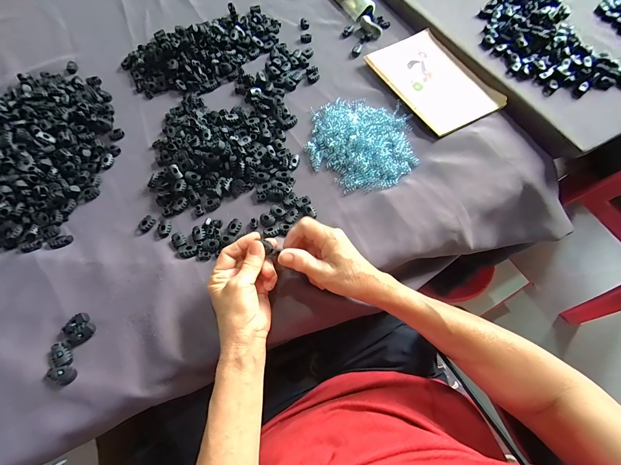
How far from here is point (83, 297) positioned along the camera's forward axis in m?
0.349

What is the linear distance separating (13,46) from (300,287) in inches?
29.08

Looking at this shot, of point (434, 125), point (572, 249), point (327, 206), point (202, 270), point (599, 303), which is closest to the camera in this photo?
point (202, 270)

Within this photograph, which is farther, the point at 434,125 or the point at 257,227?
the point at 434,125

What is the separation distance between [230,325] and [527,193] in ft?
1.477

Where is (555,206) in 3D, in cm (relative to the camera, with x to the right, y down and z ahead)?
(37.9, -4.1, 44.4)

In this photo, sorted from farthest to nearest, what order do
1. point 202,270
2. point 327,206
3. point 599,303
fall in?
point 599,303, point 327,206, point 202,270

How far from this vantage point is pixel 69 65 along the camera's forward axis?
51.4 centimetres

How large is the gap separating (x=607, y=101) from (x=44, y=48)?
1.020 metres

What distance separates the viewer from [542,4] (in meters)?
0.534

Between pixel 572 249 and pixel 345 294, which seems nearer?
pixel 345 294

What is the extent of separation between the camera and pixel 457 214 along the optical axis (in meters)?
0.403

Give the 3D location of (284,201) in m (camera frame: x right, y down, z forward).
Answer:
(-0.036, -0.043, 0.400)

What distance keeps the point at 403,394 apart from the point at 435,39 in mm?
595

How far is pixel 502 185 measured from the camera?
1.381 ft

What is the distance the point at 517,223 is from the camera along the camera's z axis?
438mm

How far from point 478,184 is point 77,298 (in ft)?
1.826

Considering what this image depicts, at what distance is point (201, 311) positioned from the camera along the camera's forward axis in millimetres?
342

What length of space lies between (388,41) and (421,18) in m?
0.080

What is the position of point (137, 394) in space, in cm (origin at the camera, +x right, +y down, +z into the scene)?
(-18.7, 17.6, 31.0)

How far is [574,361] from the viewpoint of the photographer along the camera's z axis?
992 millimetres

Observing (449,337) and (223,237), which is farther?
(223,237)

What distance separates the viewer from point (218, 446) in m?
0.253
